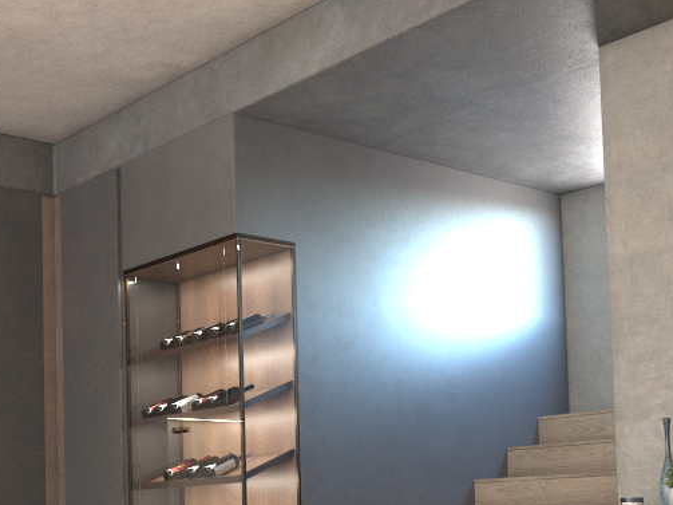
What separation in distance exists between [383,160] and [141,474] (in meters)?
2.03

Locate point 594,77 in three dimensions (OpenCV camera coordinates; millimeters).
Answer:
(1124, -749, 5327)

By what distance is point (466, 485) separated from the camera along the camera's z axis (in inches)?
244

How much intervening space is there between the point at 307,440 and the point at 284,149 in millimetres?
1392

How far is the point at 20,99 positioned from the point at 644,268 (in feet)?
11.0

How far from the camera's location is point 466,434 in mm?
6278

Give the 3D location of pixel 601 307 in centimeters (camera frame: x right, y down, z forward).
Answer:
(153, 32, 685)

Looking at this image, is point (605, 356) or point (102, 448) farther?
point (605, 356)

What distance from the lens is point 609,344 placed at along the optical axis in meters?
6.76

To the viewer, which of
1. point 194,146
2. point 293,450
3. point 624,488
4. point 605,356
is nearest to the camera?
point 624,488

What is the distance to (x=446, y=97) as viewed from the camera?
5.52 meters

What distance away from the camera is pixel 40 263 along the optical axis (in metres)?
6.72

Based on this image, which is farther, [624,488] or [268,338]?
[268,338]

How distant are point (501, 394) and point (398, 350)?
2.65 ft

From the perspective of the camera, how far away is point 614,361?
471 cm

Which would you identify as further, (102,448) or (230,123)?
(102,448)

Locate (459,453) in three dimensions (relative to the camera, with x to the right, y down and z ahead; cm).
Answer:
(66, 106, 622)

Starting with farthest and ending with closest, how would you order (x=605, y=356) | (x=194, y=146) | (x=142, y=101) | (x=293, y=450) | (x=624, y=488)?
(x=605, y=356) → (x=142, y=101) → (x=194, y=146) → (x=293, y=450) → (x=624, y=488)

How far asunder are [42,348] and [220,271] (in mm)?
1564

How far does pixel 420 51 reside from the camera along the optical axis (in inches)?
197

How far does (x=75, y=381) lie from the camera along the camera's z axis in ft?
21.2

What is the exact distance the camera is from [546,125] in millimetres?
5936

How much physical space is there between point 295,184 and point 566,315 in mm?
2101
